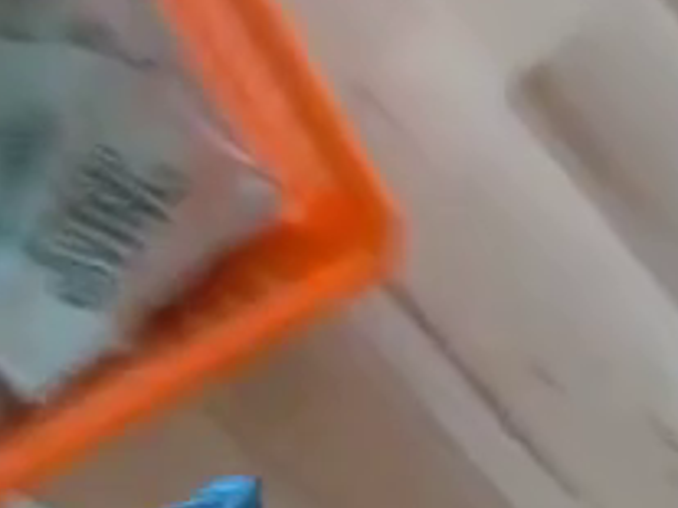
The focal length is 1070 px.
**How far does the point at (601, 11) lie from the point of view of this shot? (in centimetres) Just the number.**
23.2

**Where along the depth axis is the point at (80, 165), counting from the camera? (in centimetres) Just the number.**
20.0

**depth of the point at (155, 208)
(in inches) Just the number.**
7.9

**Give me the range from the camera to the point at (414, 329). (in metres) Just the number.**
0.223

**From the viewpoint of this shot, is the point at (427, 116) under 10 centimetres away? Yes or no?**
no

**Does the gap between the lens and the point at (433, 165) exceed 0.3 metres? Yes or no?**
no

